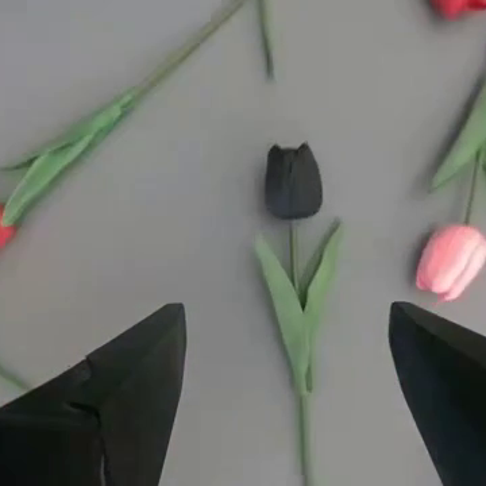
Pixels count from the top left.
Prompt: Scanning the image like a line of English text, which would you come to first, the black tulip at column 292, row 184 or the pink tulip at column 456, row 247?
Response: The black tulip

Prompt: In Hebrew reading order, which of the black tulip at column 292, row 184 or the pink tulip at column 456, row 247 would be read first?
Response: The pink tulip

